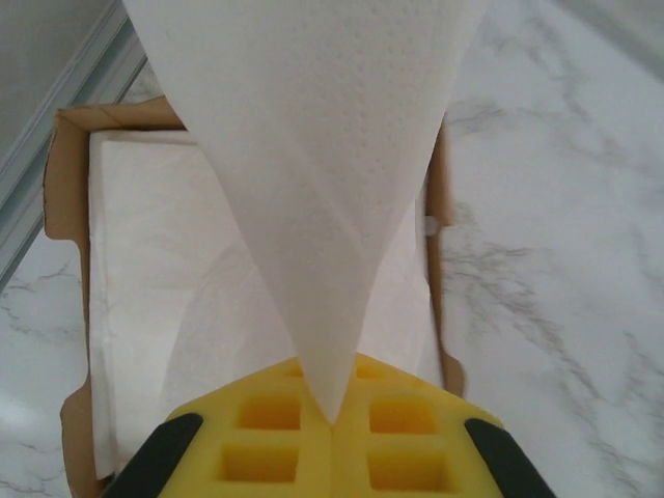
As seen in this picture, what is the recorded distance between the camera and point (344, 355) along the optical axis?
2.60 inches

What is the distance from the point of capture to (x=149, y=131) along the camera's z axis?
0.224 m

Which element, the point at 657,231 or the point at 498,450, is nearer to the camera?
the point at 498,450

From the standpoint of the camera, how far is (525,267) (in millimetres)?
296

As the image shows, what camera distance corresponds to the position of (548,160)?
0.980 ft

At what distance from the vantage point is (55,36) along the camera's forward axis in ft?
0.786

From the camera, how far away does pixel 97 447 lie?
8.78 inches

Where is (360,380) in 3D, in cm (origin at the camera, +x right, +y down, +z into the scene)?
(0.6, 2.5, 7.7)

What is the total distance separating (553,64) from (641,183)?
0.377 ft

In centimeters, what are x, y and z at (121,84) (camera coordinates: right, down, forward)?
(-13.1, -10.2, 25.2)

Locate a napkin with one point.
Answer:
[312,156]

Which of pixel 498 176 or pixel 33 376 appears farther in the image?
pixel 498 176

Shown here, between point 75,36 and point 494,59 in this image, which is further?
point 494,59

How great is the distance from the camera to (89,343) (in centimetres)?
22.2

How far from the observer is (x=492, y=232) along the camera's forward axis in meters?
0.292

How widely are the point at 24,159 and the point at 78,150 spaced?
0.069 meters

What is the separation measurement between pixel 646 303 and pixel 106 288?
1.246 feet

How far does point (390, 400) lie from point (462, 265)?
0.765 feet
